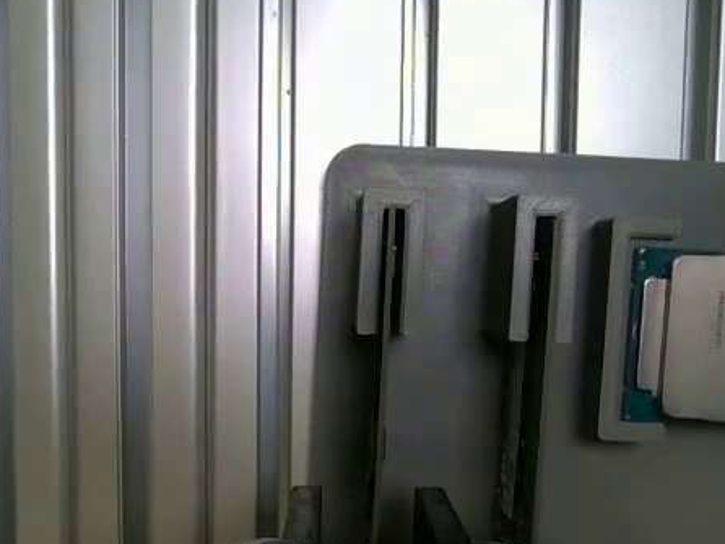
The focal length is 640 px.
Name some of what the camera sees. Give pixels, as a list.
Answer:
- ram (384, 400)

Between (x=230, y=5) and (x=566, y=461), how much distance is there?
0.518 ft

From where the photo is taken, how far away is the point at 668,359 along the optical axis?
0.17m

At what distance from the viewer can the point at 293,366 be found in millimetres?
179

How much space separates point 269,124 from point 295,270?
0.04m

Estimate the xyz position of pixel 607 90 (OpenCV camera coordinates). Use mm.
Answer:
(68, -51, 188)

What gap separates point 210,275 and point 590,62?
0.12 m

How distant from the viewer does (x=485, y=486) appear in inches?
6.89

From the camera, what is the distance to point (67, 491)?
0.17m

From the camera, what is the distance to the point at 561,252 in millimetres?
154

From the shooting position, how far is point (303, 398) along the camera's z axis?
179 mm

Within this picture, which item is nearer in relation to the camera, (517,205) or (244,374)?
(517,205)

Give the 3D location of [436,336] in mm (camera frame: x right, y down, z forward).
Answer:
(20, 18, 176)

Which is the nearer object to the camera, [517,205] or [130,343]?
[517,205]

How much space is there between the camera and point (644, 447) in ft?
0.58

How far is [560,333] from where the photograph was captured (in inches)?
6.04

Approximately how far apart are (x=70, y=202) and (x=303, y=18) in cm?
8.3
